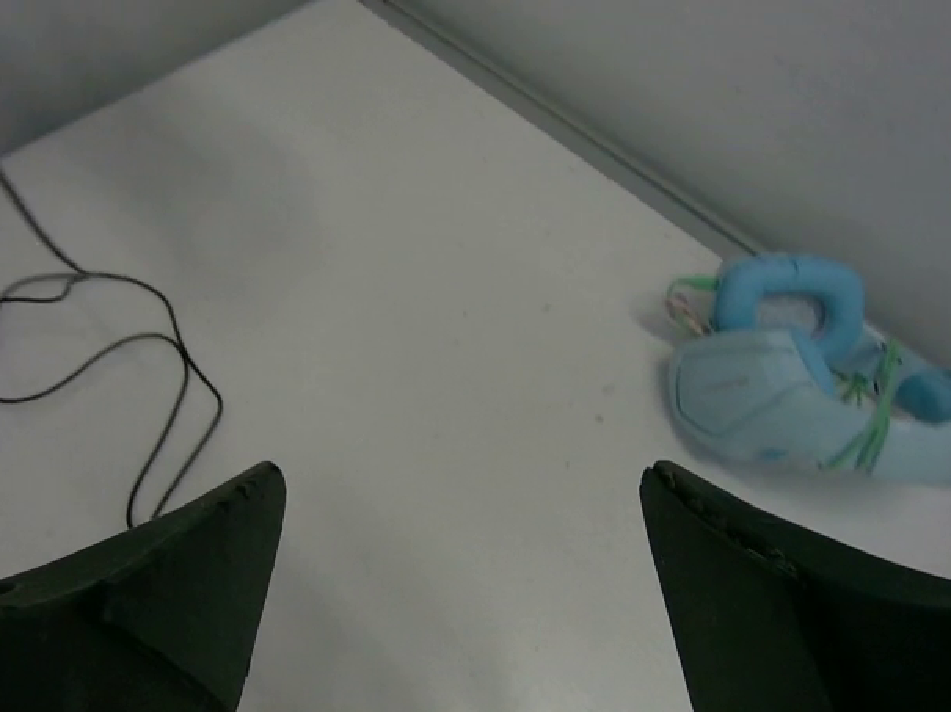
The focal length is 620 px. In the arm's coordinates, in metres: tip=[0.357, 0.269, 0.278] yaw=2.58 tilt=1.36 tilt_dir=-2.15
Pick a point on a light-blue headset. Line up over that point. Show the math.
Light-blue headset: at (754, 392)
Going straight down, the gripper lands at: (446, 637)
Error right in the image: about 0.197 m
Error up in the image: about 0.134 m
Image right, in the arm's axes = (cos(yaw), sin(yaw)) = (cos(2.58), sin(2.58)) = (-0.846, 0.533)
Image up, in the arm's axes = (-sin(yaw), cos(yaw)) = (-0.533, -0.846)
Move = error right * image right + error up * image up = 0.197 * (-0.846, 0.533) + 0.134 * (-0.533, -0.846) = (-0.238, -0.008) m
Target = tip + move = (0.357, 0.269) + (-0.238, -0.008) = (0.119, 0.261) m
Distance to move = sqrt((-0.238)^2 + (-0.008)^2) = 0.238 m
Lined up already (within 0.02 m)? 0.238 >= 0.02, so no
